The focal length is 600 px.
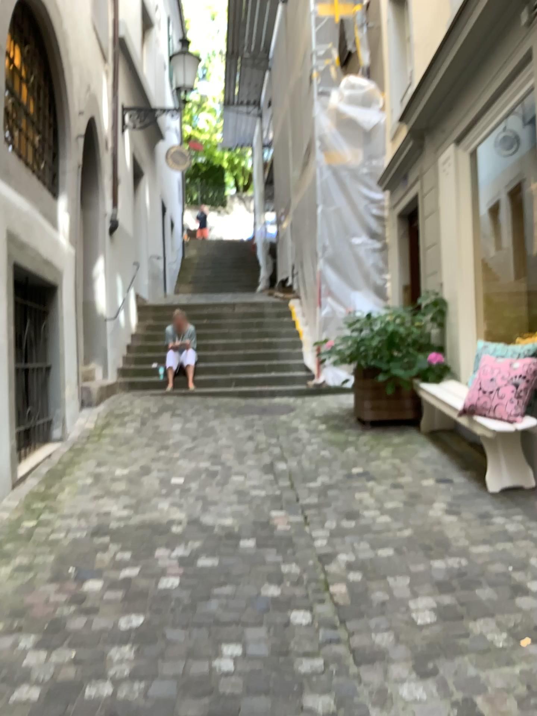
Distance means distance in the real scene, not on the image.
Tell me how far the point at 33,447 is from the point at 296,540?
2381 millimetres

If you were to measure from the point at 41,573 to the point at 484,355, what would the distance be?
9.51 feet

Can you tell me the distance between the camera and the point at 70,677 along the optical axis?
204 centimetres

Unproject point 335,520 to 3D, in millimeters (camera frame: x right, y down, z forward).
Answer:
(373, 928, 3400)

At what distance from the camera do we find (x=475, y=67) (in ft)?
14.0

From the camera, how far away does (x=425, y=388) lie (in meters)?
4.61

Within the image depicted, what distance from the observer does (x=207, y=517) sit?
3490 mm

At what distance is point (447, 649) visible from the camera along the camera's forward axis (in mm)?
2160

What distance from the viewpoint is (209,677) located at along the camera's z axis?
6.68 ft

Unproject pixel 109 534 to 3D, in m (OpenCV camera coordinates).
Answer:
(-0.87, 0.96, 3.25)

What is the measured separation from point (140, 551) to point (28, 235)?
2.52 metres

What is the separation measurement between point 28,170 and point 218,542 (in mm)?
3033

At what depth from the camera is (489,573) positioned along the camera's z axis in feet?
8.68

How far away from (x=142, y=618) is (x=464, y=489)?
2.15 m

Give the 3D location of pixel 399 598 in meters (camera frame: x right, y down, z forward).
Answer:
(0.54, 1.01, 2.51)

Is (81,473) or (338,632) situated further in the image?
(81,473)

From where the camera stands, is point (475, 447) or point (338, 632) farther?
point (475, 447)

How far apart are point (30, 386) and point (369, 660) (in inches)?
133

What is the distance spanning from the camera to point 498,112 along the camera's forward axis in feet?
13.9

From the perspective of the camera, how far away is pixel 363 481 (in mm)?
4039
